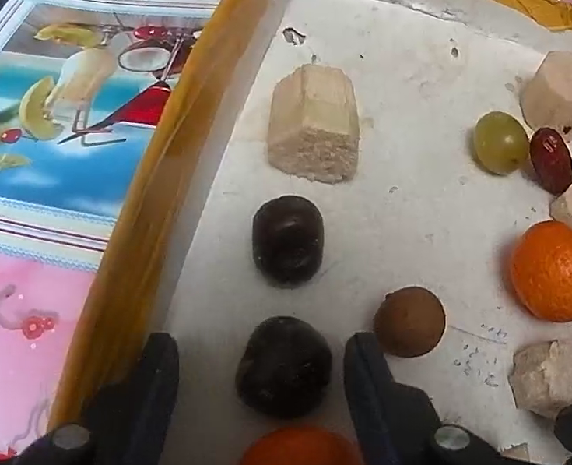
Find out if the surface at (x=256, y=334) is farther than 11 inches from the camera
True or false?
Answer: False.
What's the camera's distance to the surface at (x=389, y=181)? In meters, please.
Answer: 0.178 meters.
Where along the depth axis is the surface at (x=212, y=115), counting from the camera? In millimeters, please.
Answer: 153 millimeters.
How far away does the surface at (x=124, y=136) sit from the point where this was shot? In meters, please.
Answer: 0.181 meters.
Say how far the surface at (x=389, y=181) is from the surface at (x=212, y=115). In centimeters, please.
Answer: 7.1 centimeters.
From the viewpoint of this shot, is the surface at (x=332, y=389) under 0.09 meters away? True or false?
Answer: False.
